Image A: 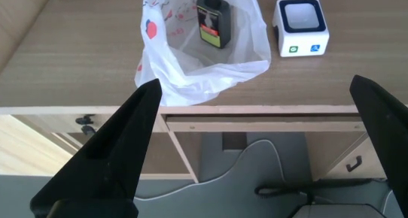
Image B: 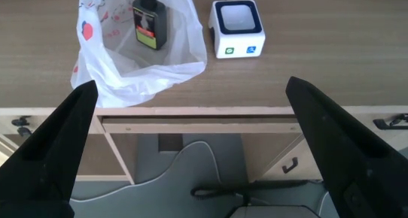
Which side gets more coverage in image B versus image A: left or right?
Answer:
Right.
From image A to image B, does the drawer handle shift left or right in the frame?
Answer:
Left.
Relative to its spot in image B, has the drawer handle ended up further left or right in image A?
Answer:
Right.
